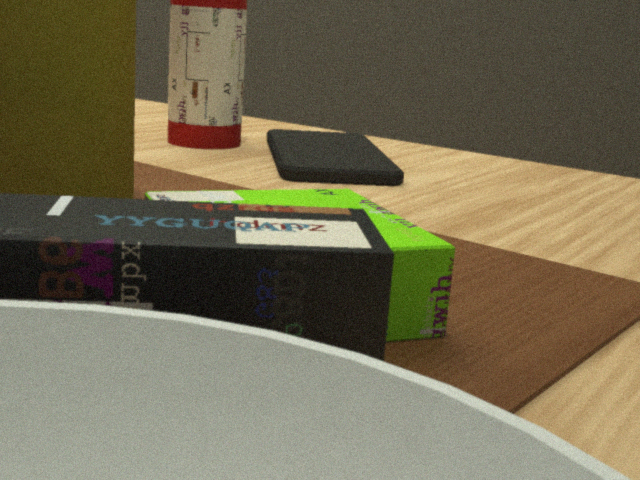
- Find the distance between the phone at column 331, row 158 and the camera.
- 19.5 in from the camera.
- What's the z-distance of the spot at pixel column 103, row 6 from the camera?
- The camera is 12.7 in from the spot at pixel column 103, row 6.
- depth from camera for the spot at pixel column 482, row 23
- Looks like 132.9 in.
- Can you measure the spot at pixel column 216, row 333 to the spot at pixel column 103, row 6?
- Roughly 8.5 in.
